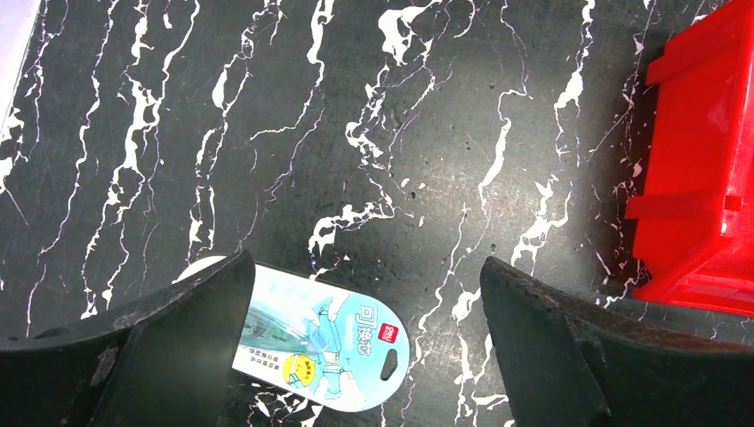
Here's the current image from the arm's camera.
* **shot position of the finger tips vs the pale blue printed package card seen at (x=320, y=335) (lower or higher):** Higher.
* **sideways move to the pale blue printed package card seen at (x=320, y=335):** 3.1 centimetres to the left.
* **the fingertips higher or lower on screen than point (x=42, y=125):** Lower.
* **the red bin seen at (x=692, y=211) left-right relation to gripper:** Right.
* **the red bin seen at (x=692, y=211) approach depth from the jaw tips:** 4.3 centimetres.
